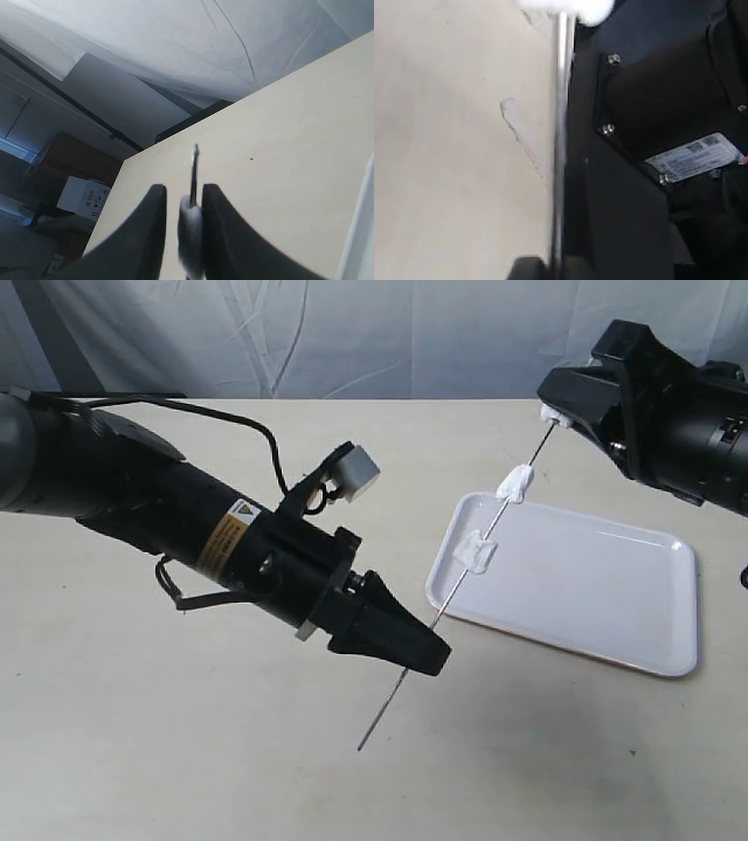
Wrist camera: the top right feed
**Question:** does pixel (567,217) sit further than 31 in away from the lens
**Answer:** no

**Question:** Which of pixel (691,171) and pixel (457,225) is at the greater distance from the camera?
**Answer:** pixel (691,171)

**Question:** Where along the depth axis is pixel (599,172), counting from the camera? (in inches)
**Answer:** ~15.8 in

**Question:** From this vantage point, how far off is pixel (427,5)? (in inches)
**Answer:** ~14.2 in

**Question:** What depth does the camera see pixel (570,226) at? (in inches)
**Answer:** ~15.0 in

